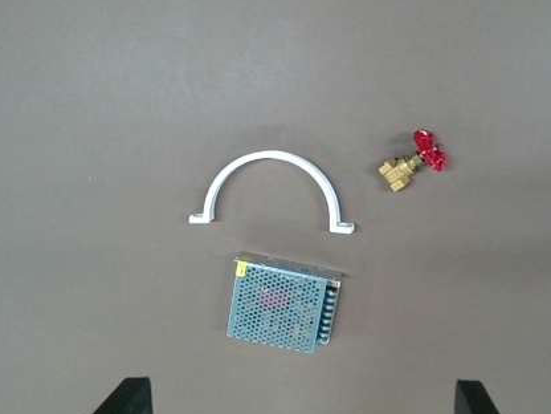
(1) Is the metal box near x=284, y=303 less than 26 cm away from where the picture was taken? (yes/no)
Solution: No
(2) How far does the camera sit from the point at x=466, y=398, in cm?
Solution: Somewhere near 13.2 cm.
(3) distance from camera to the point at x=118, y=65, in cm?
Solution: I'd say 64.4 cm.
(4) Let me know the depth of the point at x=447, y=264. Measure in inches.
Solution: The camera is 24.0 in from the point at x=447, y=264.
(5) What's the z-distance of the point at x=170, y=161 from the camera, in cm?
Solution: 65.4 cm, roughly.
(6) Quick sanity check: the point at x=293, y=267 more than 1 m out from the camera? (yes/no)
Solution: No
